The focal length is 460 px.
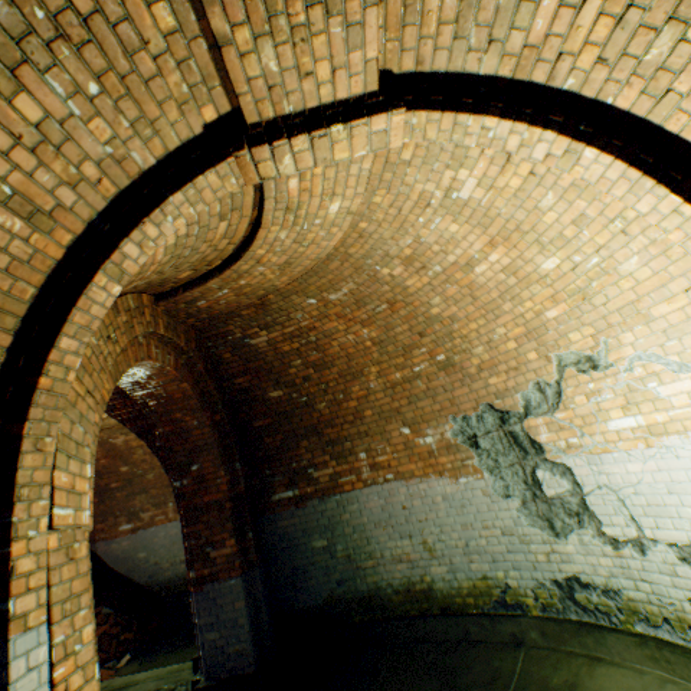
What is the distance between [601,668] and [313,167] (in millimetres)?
5036

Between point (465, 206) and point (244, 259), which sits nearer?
point (465, 206)

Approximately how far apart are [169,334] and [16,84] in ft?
11.0

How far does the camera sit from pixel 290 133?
2732 mm

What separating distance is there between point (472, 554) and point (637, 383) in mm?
3022

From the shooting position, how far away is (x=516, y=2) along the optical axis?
7.40 feet

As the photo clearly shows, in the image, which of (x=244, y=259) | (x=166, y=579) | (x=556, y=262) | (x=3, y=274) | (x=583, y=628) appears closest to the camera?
(x=3, y=274)

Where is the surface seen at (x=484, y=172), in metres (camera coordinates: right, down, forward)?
(1.04, -1.31, 3.49)

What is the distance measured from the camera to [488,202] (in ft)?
12.3

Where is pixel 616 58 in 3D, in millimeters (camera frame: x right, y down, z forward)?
(1355, -1443, 2343)

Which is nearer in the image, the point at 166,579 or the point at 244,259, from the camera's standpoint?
the point at 244,259

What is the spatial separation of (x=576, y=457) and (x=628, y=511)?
61 cm

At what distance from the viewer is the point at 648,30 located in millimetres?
2166

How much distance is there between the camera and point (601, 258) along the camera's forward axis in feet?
11.7

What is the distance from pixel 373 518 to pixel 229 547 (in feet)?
6.44

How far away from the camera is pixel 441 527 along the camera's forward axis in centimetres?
598

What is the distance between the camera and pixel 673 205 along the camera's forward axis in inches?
102

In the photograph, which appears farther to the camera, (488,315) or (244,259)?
(488,315)

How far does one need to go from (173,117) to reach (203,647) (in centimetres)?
612

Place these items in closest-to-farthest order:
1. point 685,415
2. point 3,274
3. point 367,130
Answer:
point 3,274 → point 367,130 → point 685,415

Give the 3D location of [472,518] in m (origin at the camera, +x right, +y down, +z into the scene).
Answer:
(1.53, 2.10, 5.72)

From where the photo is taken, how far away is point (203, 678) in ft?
19.2

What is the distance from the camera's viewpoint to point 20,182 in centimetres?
215
